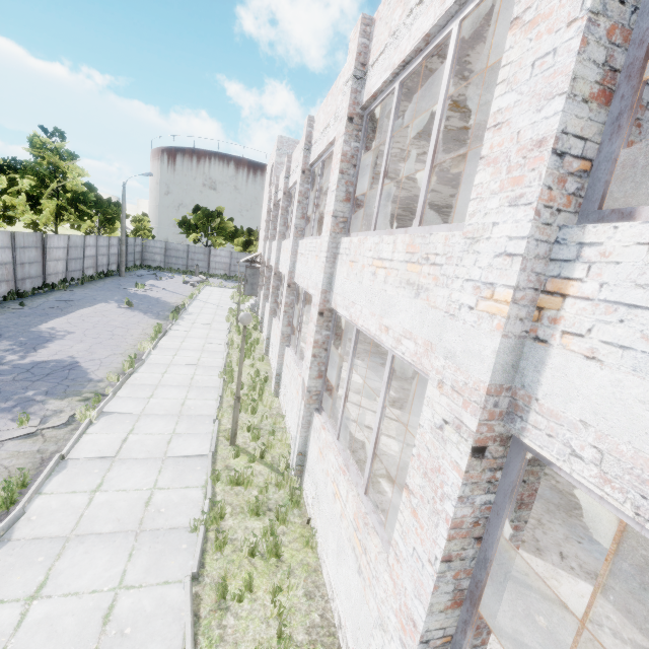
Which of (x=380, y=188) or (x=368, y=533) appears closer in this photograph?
(x=368, y=533)

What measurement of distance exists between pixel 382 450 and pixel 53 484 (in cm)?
652

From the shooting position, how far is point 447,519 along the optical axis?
2297 millimetres

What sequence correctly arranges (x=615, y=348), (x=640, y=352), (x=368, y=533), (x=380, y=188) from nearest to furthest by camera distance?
(x=640, y=352), (x=615, y=348), (x=368, y=533), (x=380, y=188)

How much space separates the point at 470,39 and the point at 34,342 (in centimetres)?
1659

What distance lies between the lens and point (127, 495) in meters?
6.26

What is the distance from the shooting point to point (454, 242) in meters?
2.81

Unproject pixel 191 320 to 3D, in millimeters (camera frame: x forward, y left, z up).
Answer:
(19781, 8129, 216)

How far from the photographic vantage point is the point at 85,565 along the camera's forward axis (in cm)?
488

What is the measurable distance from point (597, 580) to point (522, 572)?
109 centimetres

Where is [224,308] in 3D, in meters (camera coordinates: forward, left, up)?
(24.83, 7.64, 1.20)

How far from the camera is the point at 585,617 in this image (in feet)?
13.1

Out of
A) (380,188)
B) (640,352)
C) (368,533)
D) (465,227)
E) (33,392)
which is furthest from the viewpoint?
(33,392)

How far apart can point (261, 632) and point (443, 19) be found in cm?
769

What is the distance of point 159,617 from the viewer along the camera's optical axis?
14.3ft

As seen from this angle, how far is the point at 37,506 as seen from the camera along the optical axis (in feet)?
18.8

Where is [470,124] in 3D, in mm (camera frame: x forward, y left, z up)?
(6262, -2808, 3865)

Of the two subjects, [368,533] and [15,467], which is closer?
[368,533]

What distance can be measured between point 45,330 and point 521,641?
18499mm

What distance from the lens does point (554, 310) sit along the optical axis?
1.89 metres

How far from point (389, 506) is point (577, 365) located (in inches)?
180

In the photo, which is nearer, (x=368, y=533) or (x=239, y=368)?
(x=368, y=533)

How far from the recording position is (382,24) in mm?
4945
